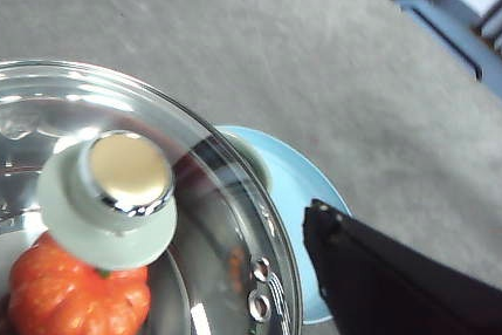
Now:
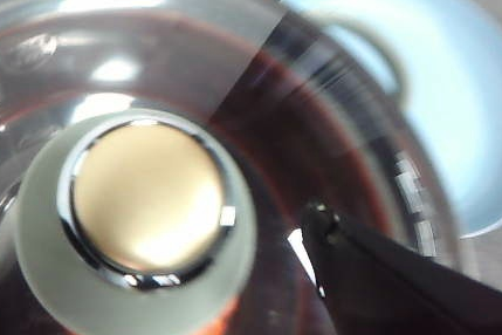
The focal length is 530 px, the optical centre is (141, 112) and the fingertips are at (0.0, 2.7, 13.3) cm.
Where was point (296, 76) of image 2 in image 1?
[212, 183]
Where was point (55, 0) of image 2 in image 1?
[56, 88]
